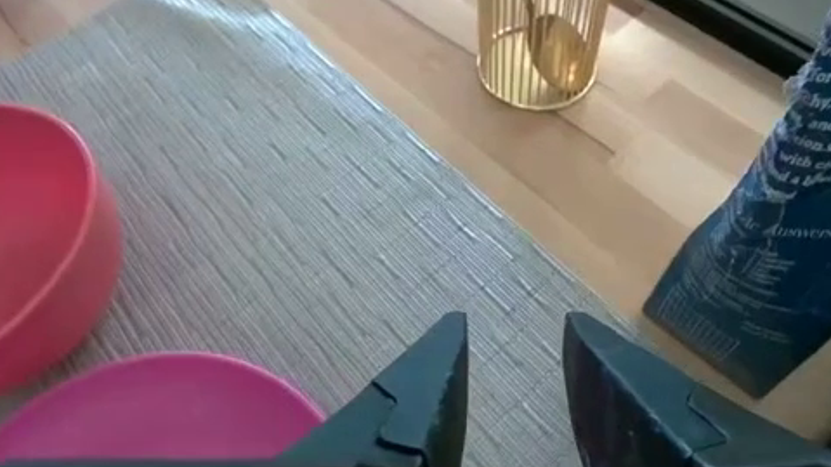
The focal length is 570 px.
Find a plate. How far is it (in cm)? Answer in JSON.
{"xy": [150, 407], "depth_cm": 26.0}
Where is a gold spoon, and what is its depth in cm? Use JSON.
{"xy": [550, 44], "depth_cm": 32.2}
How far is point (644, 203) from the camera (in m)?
0.327
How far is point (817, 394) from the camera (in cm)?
27.2
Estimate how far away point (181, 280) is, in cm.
30.6
